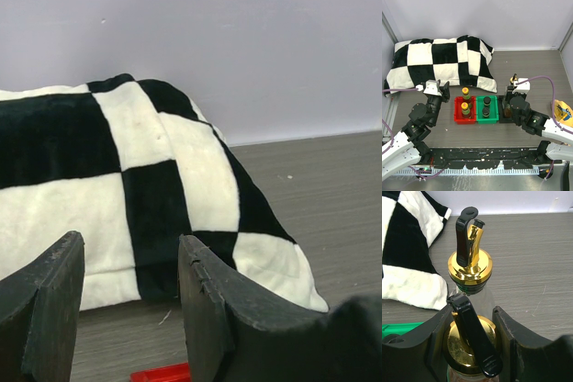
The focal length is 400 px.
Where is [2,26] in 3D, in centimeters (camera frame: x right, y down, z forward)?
(-26.9, -23.6, 53.5)

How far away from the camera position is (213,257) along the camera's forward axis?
0.116m

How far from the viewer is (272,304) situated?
0.084 m

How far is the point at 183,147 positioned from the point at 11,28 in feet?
1.067

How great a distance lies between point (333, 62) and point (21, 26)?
54.1 centimetres

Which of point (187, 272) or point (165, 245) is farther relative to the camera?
point (165, 245)

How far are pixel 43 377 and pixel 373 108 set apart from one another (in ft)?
2.946

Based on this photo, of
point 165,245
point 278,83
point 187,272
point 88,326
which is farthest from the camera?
point 278,83

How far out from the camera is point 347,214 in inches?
25.69

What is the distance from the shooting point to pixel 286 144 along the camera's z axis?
2.595ft

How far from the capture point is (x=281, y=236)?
473mm

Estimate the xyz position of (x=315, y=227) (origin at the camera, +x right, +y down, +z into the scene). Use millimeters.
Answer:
(182, 56, 620)

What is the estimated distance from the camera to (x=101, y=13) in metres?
0.572

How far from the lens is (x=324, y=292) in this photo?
0.531 metres

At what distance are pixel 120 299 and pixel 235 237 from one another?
0.140 metres

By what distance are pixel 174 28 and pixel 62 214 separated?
380mm

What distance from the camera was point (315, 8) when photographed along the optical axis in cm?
67.8

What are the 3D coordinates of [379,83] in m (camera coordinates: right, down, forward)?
(0.360, -0.206, 0.821)

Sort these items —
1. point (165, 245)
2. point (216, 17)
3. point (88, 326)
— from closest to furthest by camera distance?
point (165, 245) < point (88, 326) < point (216, 17)

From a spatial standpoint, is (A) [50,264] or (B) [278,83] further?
(B) [278,83]

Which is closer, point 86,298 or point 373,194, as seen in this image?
point 86,298

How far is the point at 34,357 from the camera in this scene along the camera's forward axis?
0.073m

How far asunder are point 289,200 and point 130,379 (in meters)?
0.382
